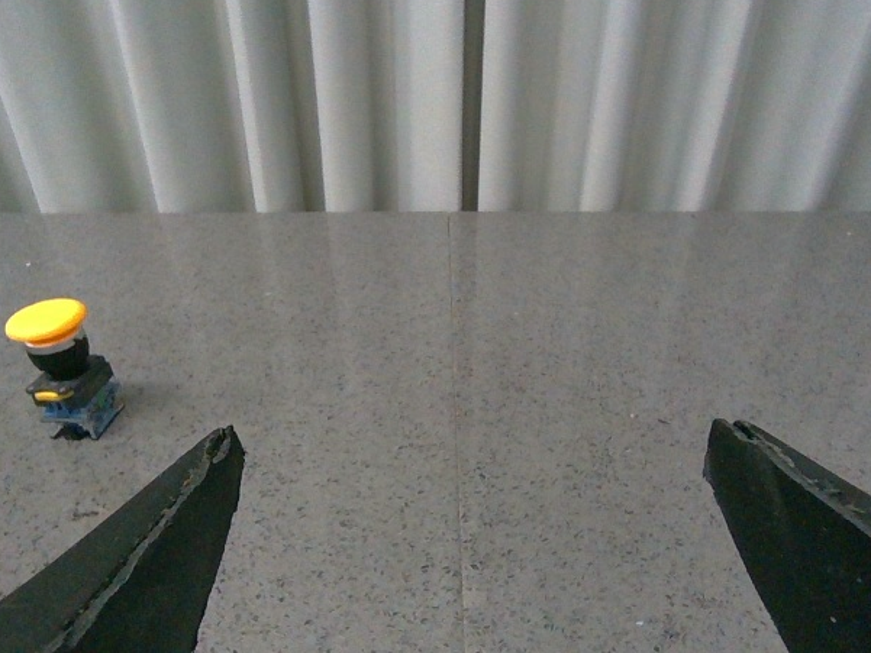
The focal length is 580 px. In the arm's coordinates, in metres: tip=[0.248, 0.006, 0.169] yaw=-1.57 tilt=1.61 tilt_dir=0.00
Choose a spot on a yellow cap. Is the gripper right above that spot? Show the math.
Yellow cap: at (44, 323)
Going straight down, the gripper lands: below the picture
Offset right in the picture ≈ -0.204 m
Offset up in the picture ≈ 0.187 m
Picture right, in the arm's axes = (cos(yaw), sin(yaw)) = (cos(-1.57), sin(-1.57)) = (0.001, -1.000)
Picture up, in the arm's axes = (-sin(yaw), cos(yaw)) = (1.000, 0.001)
Move = offset right × picture right + offset up × picture up = -0.204 × (0.001, -1.000) + 0.187 × (1.000, 0.001) = (0.187, 0.204) m
Goal = tip + move = (0.248, 0.006) + (0.187, 0.204) = (0.435, 0.210) m
Distance to move = √(0.187² + 0.204²) = 0.277 m
Lined up (within 0.02 m)? 0.277 ≥ 0.02, so no
